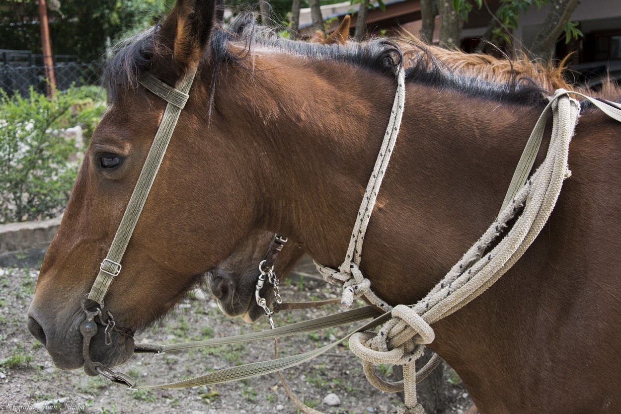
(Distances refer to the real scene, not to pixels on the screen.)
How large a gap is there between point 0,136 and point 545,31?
513 centimetres

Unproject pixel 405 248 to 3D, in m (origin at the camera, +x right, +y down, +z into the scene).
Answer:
(0.28, 0.12, 1.53)

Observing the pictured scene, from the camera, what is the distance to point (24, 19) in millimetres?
17891

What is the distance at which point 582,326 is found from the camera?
1442 millimetres

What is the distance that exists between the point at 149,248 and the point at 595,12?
614cm

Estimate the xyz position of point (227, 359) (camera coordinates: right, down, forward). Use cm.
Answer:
(-64, 119, 399)

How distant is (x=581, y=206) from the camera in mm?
1468

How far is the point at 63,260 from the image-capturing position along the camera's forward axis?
1.67 meters

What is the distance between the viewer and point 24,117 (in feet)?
17.8

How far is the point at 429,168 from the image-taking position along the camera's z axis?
61.1 inches

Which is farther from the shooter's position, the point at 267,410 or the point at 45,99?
the point at 45,99

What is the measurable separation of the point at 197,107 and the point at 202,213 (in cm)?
33

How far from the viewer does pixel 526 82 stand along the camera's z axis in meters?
1.72

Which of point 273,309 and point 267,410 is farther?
point 267,410

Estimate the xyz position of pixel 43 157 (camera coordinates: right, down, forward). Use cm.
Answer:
(-289, -53, 556)

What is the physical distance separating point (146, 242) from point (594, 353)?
4.44 feet

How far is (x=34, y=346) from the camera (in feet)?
12.3

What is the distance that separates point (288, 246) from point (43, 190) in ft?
13.6

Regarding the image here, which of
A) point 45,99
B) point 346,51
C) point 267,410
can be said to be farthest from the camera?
point 45,99

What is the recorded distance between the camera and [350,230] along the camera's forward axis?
61.7 inches

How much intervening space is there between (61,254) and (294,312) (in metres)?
3.23

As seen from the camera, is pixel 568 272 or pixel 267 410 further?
pixel 267 410

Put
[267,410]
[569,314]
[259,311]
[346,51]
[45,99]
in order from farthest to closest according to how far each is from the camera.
[45,99] → [267,410] → [259,311] → [346,51] → [569,314]
